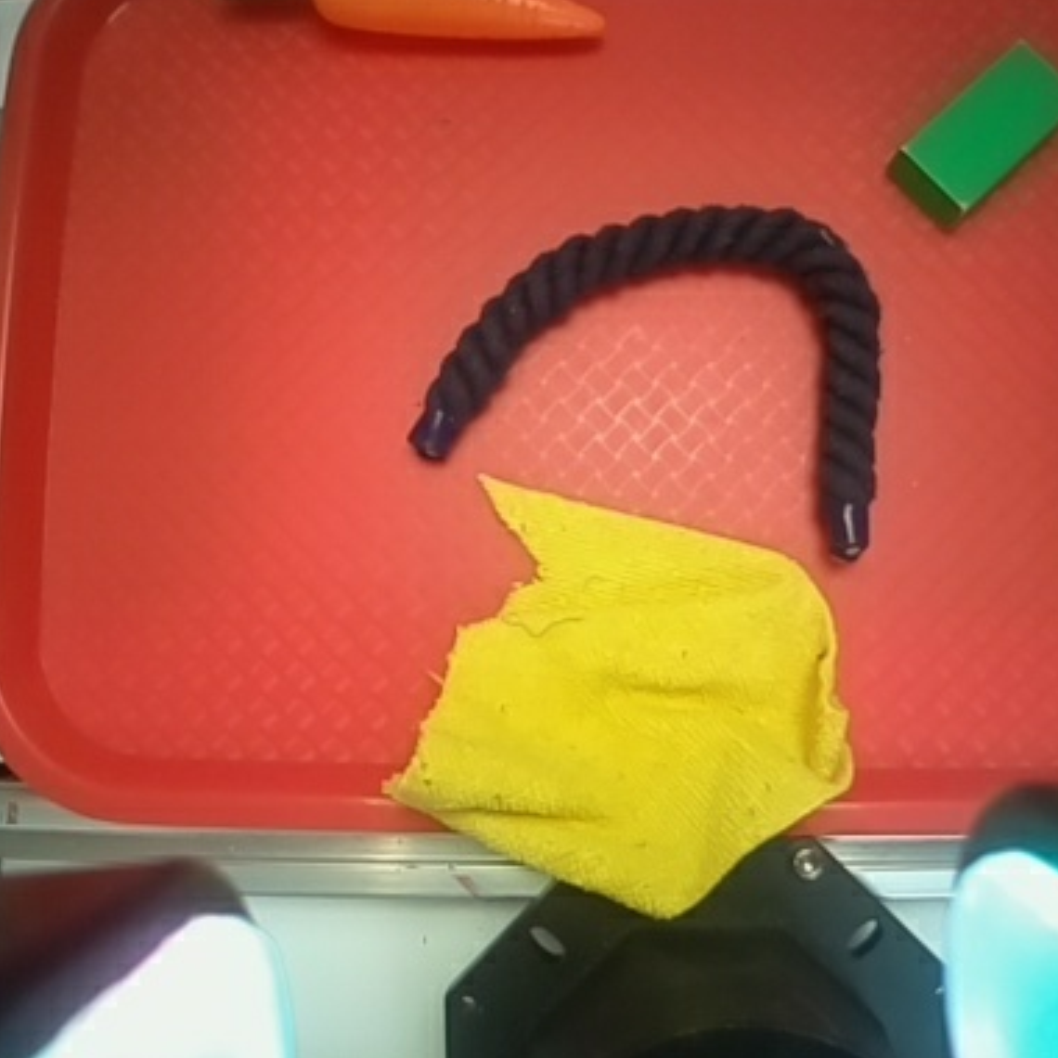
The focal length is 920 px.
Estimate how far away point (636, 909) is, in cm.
24.8
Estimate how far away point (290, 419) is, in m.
0.285
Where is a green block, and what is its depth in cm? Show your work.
Position in the image: (989, 132)
Edge pixels: (952, 101), (1019, 168)
Apparent span = √((1019 - 952)² + (168 - 101)²) = 95 px
Physical span ≈ 3.0 cm
Depth = focal length × physical span / apparent span = 920 × 3.0 / 95 = 29.1 cm
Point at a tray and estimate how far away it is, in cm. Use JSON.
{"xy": [201, 471], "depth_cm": 28.3}
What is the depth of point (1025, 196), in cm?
29.6
